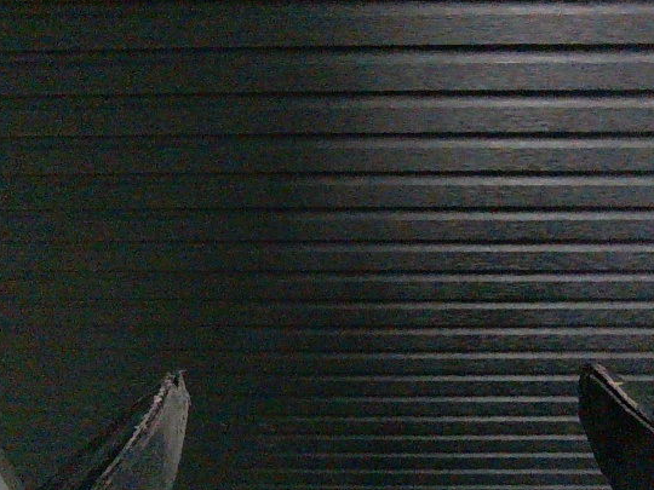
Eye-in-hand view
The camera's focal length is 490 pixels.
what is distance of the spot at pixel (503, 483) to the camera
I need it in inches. Close to 15.9 inches.
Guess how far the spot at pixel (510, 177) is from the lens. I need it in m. It's roughly 0.284 meters from the lens.
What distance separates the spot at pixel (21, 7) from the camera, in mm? I'd estimate 250 millimeters.
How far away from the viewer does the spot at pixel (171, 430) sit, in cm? Roughly 7.9 centimeters.
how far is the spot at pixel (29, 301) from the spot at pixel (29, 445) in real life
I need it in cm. Somewhere around 14.2 centimeters.
